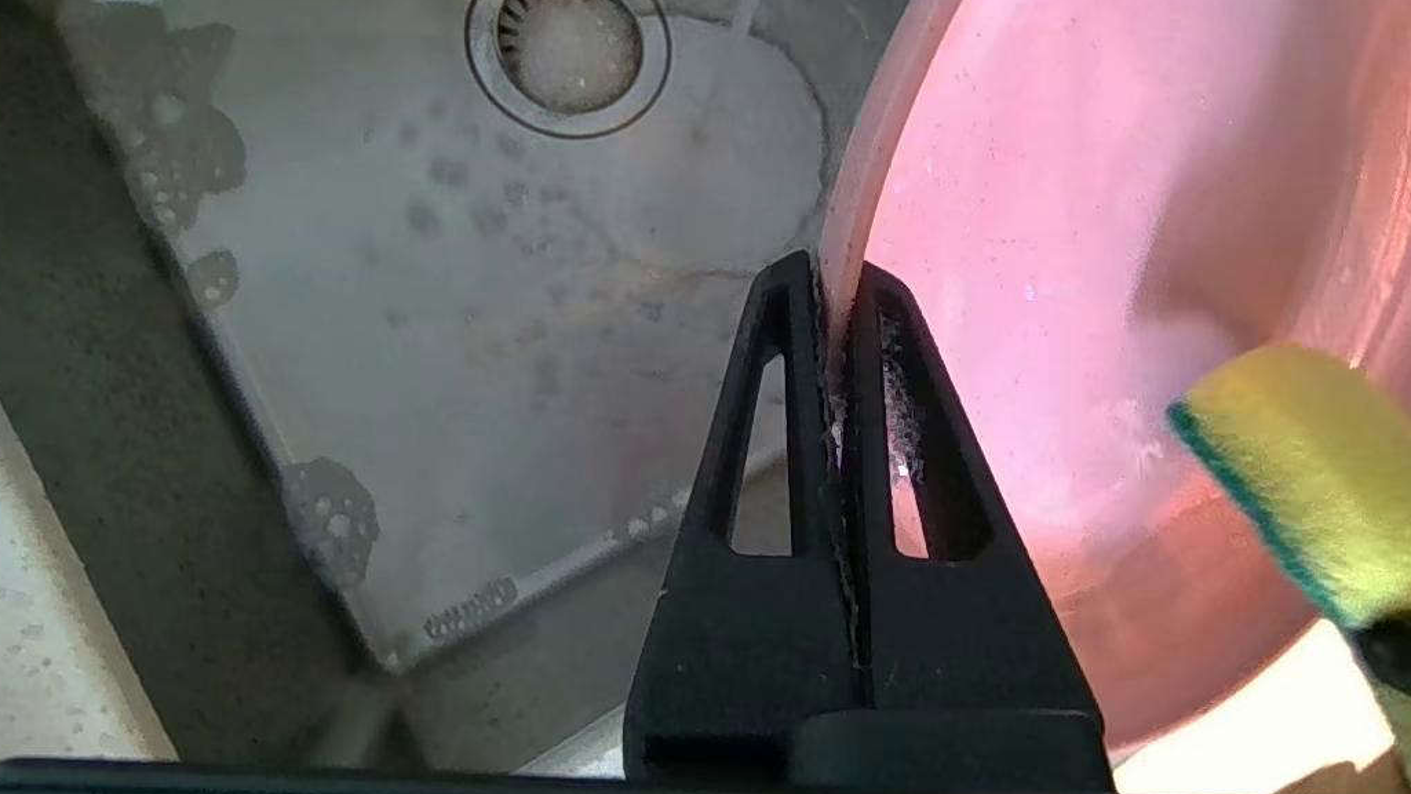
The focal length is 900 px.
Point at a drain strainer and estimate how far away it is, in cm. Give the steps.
Pixel: (567, 26)
Edge pixels: (467, 43), (670, 43)
Apparent span = 670 - 467 = 203 px
Physical span: about 11.7 cm
Depth = focal length * physical span / apparent span = 900 * 11.7 / 203 = 51.9 cm
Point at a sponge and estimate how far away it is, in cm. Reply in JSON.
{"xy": [1381, 498], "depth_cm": 16.4}
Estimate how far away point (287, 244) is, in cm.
46.0
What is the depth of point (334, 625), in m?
0.427
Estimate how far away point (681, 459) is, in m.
0.494
